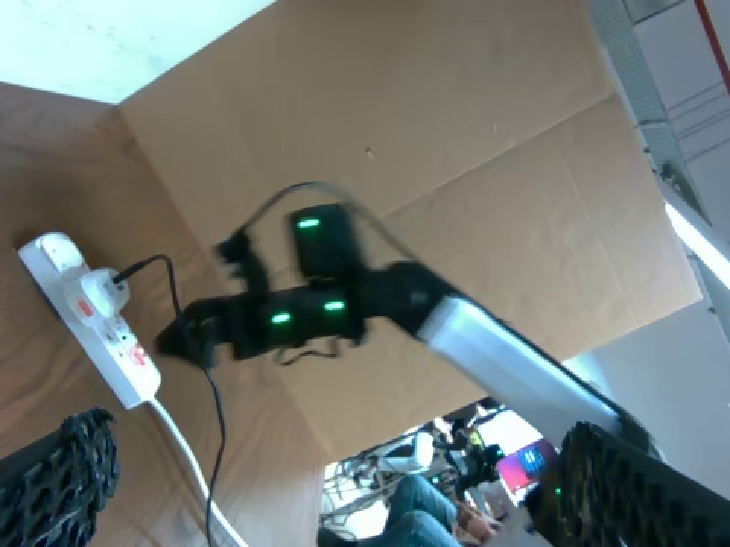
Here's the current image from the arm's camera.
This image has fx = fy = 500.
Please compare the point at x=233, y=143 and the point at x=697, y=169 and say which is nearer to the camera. the point at x=233, y=143
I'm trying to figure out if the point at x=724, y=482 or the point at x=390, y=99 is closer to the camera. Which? That would be the point at x=390, y=99.
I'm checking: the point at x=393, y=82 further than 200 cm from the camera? No.
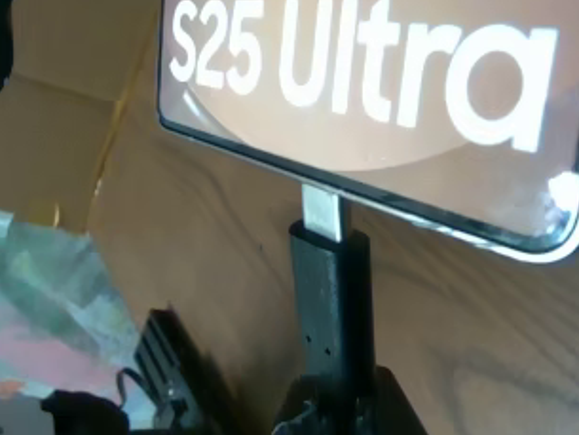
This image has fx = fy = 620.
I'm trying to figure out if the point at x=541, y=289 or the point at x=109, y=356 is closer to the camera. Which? That would be the point at x=541, y=289.
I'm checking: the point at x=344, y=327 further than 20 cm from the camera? No.
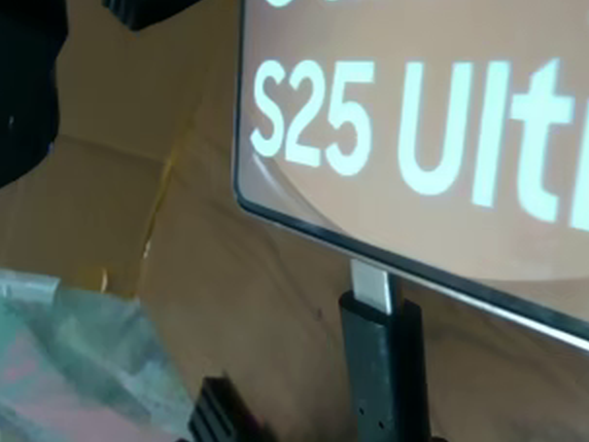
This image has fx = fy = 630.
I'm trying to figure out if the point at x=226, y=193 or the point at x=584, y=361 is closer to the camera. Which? That would be the point at x=584, y=361.
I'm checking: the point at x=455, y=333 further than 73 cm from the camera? No.
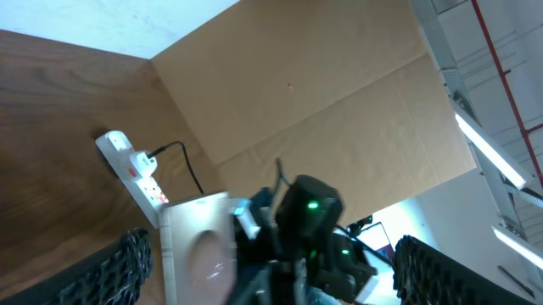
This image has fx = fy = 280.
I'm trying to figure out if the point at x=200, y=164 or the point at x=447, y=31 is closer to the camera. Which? That would be the point at x=200, y=164.
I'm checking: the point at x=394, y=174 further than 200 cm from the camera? No.
